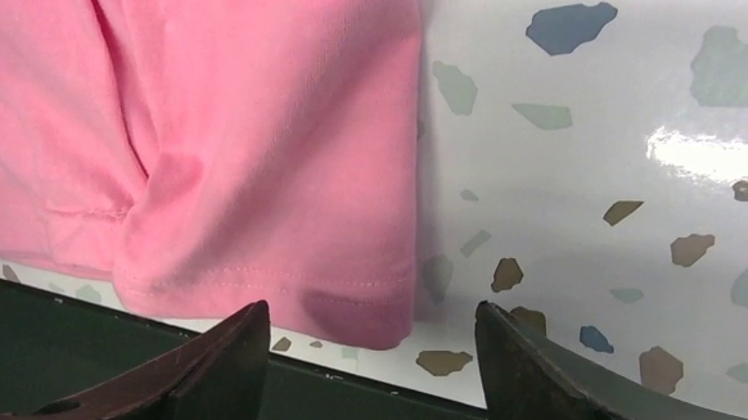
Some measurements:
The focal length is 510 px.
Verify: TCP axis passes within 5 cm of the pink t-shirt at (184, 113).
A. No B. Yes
A. No
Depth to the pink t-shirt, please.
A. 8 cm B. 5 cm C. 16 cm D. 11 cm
C. 16 cm
